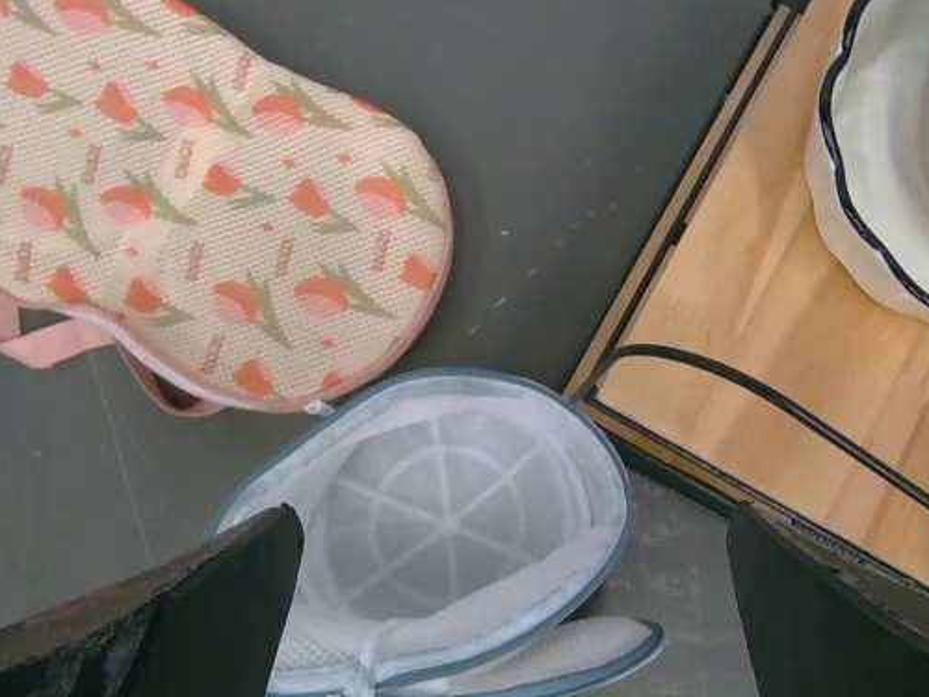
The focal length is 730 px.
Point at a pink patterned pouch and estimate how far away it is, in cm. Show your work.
Pixel: (227, 218)
Edges: (194, 10), (194, 413)
Apparent size = 413 - 10 = 403 px
Actual size ≈ 22.6 cm
Distance = focal length * actual size / apparent size = 730 * 22.6 / 403 = 40.9 cm
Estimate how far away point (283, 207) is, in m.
0.40
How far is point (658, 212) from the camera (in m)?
0.45
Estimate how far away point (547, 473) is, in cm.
31.3
